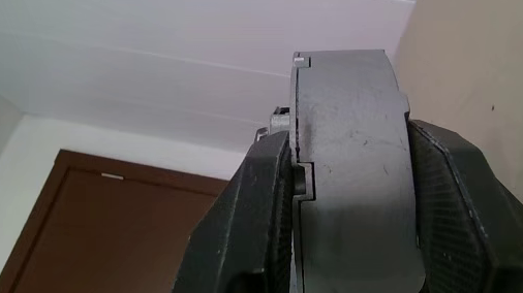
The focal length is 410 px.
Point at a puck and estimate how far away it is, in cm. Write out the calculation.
Pixel: (354, 195)
Edges: (299, 203), (415, 199)
Apparent size = √((415 - 299)² + (203 - 199)²) = 116 px
Physical size ≈ 2.4 cm
Distance from the camera = focal length × physical size / apparent size = 410 × 2.4 / 116 = 8.5 cm
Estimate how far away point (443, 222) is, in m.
0.07
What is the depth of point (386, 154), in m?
0.09
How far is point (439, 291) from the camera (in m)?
0.07
